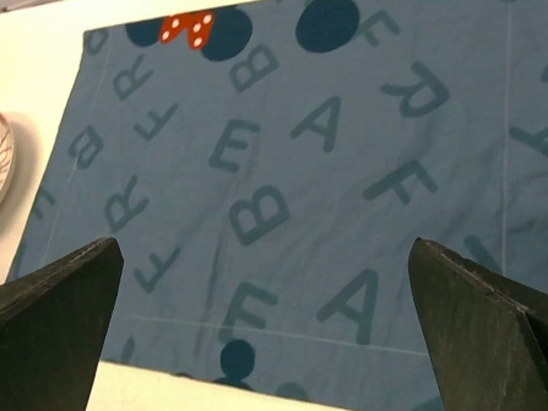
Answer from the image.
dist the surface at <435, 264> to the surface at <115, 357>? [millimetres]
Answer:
414
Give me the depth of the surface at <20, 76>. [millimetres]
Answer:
704
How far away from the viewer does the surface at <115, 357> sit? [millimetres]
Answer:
468
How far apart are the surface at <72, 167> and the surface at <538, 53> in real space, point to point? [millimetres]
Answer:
513
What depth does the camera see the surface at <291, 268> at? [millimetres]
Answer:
428
